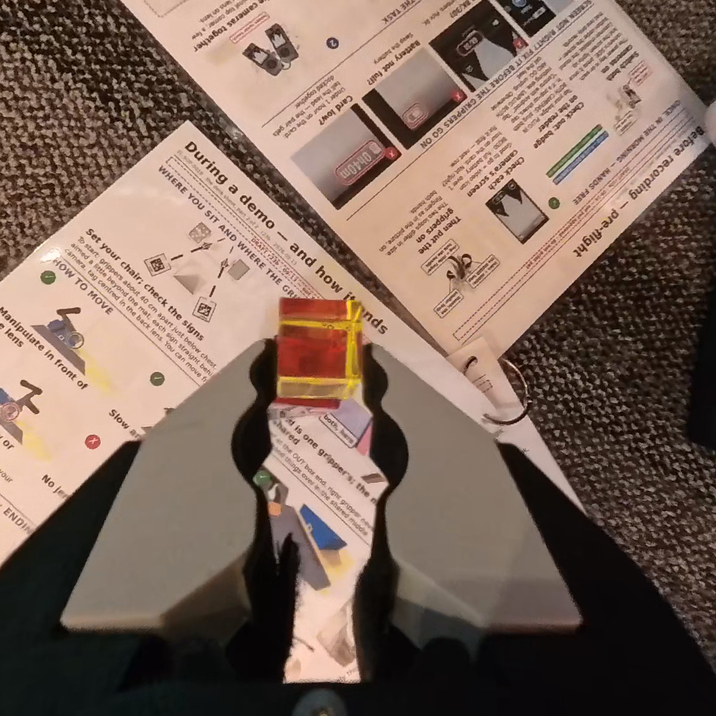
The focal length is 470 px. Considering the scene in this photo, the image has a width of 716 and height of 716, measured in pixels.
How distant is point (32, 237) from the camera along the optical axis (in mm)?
280

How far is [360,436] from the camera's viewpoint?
0.296 metres

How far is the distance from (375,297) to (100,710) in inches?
10.98

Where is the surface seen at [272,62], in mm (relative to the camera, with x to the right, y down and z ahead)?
(-58, -193, 328)

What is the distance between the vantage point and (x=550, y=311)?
0.341m

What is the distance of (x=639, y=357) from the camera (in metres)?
0.349

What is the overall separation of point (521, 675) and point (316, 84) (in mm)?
355

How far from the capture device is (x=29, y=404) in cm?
26.2

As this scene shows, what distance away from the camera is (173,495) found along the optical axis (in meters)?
0.078

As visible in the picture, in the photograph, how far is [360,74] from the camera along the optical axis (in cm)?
33.9

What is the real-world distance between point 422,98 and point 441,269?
121 millimetres

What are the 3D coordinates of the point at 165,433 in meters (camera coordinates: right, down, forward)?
(-0.040, 0.016, 0.094)

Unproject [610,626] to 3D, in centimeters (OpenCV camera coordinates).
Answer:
(3.3, 3.6, 6.3)

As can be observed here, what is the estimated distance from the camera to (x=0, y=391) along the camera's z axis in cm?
26.0

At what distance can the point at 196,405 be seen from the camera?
105 mm
